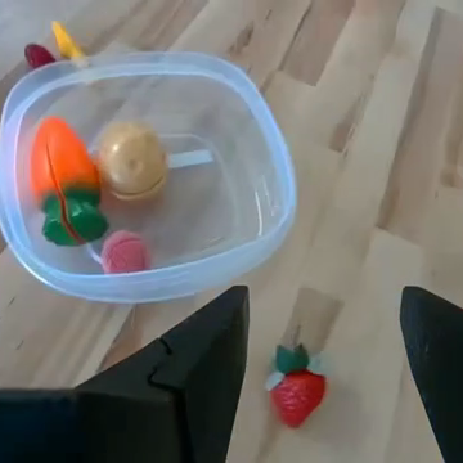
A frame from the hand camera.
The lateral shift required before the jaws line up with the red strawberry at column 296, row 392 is 0.4 in left.
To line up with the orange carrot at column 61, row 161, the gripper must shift left.
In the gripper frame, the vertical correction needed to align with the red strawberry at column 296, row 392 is 4.5 in down.
